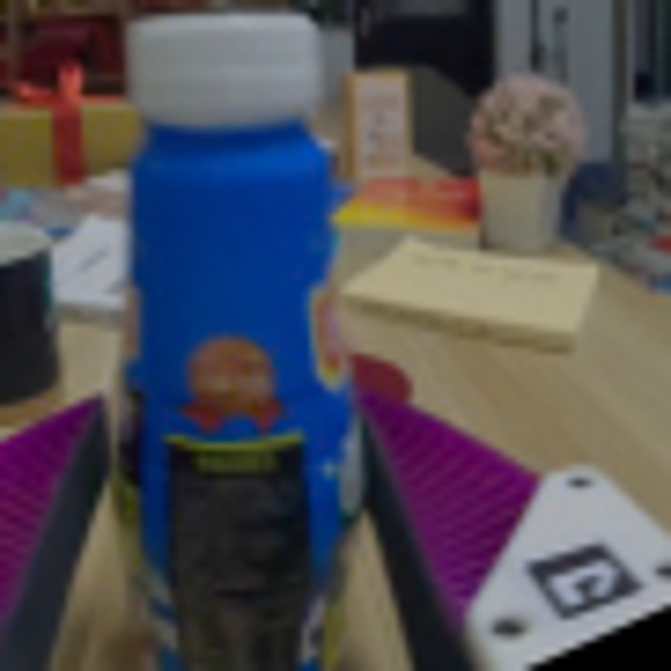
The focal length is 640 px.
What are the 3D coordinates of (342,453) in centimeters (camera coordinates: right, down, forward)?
(0.2, 2.7, 14.3)

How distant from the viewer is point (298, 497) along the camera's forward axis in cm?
13.7

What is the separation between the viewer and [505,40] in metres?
3.370

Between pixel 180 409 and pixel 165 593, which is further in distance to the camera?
pixel 165 593

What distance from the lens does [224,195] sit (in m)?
0.119

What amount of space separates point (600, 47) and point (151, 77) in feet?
13.523

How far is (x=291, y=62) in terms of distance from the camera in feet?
0.397

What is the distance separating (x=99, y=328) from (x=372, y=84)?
20.73 inches

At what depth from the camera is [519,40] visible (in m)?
3.385

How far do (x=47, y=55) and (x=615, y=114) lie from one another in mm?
3396

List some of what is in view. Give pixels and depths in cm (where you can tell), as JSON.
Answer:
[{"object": "flat yellow box", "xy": [475, 291], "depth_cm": 51.2}, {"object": "blue water bottle", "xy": [239, 291]}]

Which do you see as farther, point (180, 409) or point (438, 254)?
point (438, 254)

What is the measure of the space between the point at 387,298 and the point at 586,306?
15.9cm

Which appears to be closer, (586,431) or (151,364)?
(151,364)

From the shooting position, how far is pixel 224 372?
0.426 feet

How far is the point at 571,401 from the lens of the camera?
0.394 m

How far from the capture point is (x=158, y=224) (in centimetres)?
12.3

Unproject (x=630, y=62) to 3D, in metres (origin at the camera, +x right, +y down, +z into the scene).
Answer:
(1.869, -1.495, 3.384)
